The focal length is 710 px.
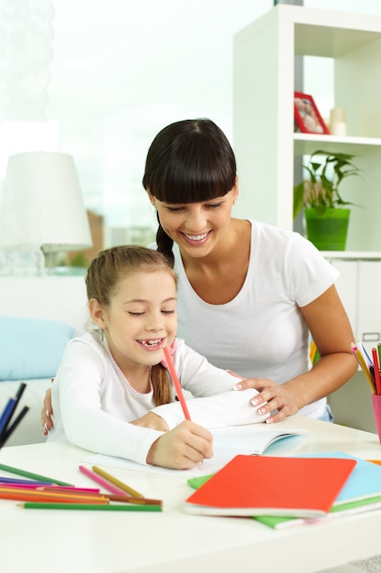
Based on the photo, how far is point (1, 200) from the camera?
310 cm

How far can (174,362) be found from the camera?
1.30 m

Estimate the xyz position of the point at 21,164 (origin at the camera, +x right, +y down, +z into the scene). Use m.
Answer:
(-0.71, -0.51, 2.97)

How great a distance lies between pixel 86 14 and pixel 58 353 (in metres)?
1.80

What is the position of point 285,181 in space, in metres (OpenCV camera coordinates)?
(0.36, -0.40, 2.69)

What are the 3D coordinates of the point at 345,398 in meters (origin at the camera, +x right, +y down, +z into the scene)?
(0.66, 0.48, 3.04)

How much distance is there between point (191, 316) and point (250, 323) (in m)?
0.14

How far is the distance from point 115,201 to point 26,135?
1.69 ft

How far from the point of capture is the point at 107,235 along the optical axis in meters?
3.41

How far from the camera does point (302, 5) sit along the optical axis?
11.9 ft

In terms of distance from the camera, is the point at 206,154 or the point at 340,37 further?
the point at 340,37

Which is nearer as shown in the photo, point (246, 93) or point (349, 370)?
point (349, 370)

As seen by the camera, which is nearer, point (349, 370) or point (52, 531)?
point (52, 531)

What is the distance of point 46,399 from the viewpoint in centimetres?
132

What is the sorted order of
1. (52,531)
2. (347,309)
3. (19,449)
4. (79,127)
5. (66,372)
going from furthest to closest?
1. (79,127)
2. (347,309)
3. (66,372)
4. (19,449)
5. (52,531)

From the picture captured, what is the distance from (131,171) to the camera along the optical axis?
11.2 ft

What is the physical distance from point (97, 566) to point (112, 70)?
3116 millimetres

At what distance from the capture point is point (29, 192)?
2973mm

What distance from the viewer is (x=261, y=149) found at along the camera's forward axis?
111 inches

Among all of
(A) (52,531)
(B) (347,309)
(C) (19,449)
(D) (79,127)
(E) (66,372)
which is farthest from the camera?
(D) (79,127)

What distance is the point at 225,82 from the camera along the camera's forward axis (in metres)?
3.55

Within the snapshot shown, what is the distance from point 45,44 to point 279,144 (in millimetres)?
1203

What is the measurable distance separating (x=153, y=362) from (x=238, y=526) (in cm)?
55
